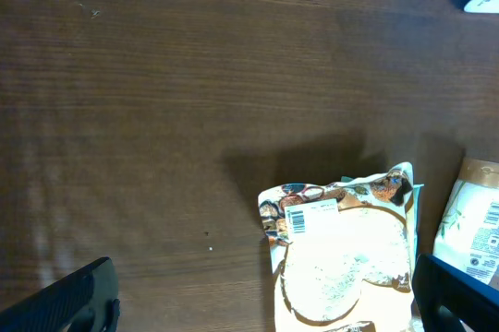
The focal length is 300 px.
### To push the gold cap at (489, 174) aside, should the gripper travel along the right or left part of the frame?
right

### Would the gold cap at (489, 174) survive a crop that discards the left half of the image?
yes

